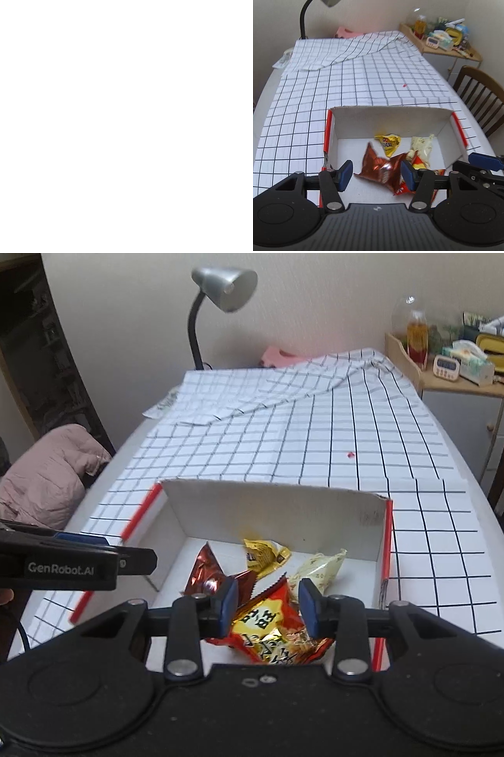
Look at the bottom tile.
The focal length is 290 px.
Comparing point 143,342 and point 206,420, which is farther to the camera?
point 143,342

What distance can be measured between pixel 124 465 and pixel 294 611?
563 mm

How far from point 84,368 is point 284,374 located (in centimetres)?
92.0

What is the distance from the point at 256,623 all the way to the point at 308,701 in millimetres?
217

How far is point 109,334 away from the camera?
3.052 feet

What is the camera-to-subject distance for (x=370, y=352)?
0.715 m

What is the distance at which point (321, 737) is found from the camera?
36mm

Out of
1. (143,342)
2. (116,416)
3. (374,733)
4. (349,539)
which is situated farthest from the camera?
(116,416)

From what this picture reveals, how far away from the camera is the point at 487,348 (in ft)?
1.958

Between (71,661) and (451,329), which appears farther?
(451,329)

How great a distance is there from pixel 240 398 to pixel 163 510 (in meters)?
0.490

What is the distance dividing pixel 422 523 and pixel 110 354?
1247 mm

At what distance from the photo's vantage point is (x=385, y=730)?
0.114ft

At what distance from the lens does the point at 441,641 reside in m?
0.056

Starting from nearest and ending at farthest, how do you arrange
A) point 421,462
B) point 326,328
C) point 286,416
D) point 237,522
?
point 237,522
point 421,462
point 286,416
point 326,328

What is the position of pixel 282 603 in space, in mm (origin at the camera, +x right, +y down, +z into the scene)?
(28, 94, 263)

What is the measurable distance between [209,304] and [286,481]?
0.806 metres

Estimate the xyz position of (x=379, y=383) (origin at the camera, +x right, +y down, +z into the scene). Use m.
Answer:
(0.334, -0.328, 0.670)

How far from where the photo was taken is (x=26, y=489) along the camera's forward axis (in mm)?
870

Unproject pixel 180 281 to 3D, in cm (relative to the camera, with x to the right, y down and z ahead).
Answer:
(-26.5, -79.4, 77.5)

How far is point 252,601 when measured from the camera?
277 mm

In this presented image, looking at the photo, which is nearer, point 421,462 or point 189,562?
point 189,562

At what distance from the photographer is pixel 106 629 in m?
0.075
